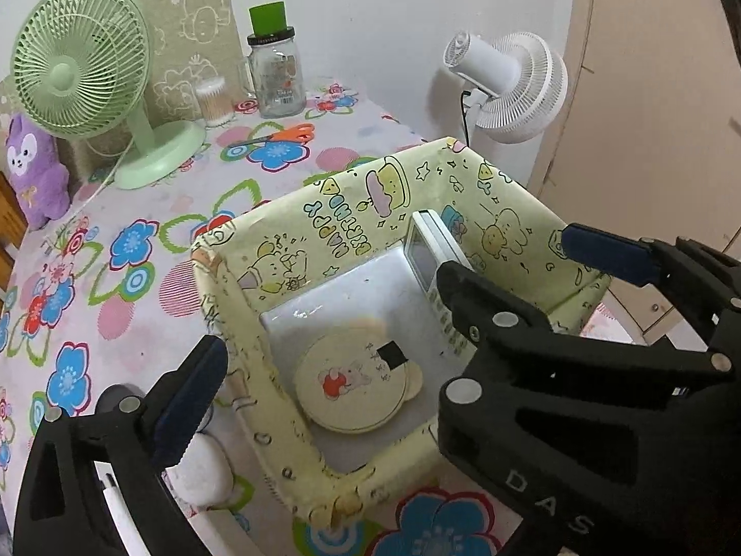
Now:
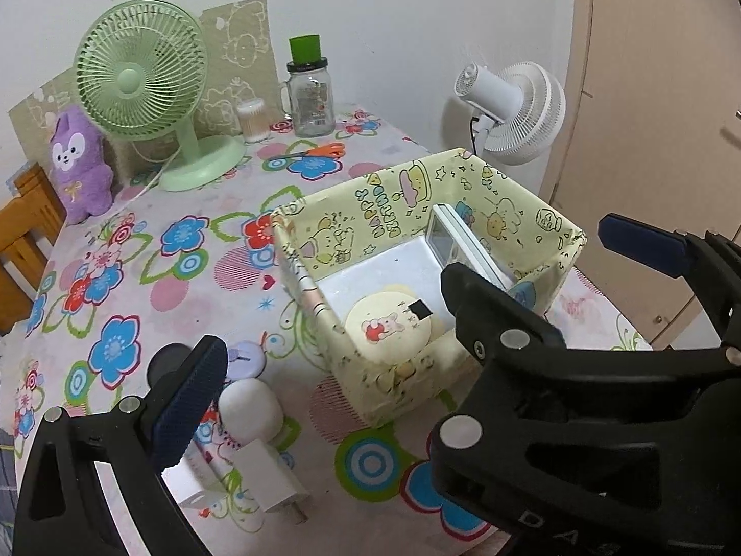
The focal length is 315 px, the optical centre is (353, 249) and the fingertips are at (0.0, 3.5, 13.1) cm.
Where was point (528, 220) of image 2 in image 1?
[538, 241]
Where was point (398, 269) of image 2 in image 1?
[369, 291]
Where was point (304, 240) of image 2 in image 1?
[241, 272]
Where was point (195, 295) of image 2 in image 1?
[140, 321]
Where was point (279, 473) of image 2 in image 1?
[227, 550]
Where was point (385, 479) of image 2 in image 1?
[349, 548]
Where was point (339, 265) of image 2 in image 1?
[293, 293]
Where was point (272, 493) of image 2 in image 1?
out of view
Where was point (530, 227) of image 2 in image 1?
[539, 250]
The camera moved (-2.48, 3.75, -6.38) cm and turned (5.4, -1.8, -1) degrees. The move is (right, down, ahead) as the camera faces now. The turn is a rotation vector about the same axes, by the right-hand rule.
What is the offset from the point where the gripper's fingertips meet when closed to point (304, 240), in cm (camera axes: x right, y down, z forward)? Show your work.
Same point in image 1: (241, 272)
Lens distortion: small
Without the rotation = (241, 272) rotated by (-5.4, 1.8, 1) degrees = (250, 300)
Shift in y = 300 - 240 = 60 px
Pixels from centre = 300 - 249 = 51 px
Depth = (focal length × move down - pixels from centre × move ahead) / shift = (315 × 3.75 - 51 × (-6.38)) / 60 = (1181.25 - (-325.38)) / 60 = 1506.63 / 60 = 25.1 cm
Right of the camera = (x - centre x) × depth / focal length = (304 - 353) × 25.1 / 315 = -3.9 cm
Down from the camera = (y - centre y) × depth / focal length = (240 - 249) × 25.1 / 315 = -0.7 cm
Offset = (right, down, depth) - fingertips = (-3.9, -0.7, 25.1) - (0.0, 3.5, 13.1) = (-3.9, -4.2, 12.0) cm
Would the fingertips close on that exact spot? no
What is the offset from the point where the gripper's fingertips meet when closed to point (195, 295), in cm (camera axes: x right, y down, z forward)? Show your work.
Same point in image 1: (140, 321)
Lens distortion: too large to triangulate
Depth by eye ≈ 30.1 cm
Right of the camera ≈ -16.7 cm
Down from the camera ≈ 4.9 cm
Offset = (right, down, depth) - fingertips = (-16.7, 4.9, 30.1) - (0.0, 3.5, 13.1) = (-16.7, 1.4, 17.0) cm
Would the fingertips close on that exact spot? no
